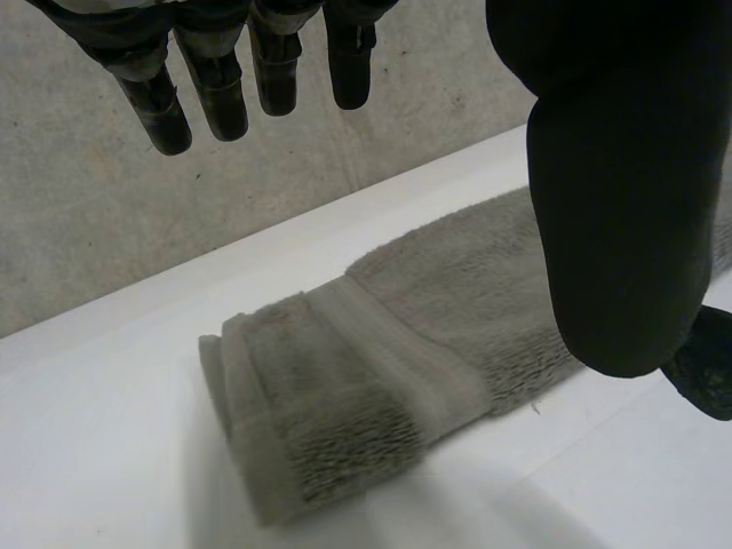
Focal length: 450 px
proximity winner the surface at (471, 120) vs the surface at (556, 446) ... the surface at (556, 446)
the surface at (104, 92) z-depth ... 20.7in
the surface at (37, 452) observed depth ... 12.3in
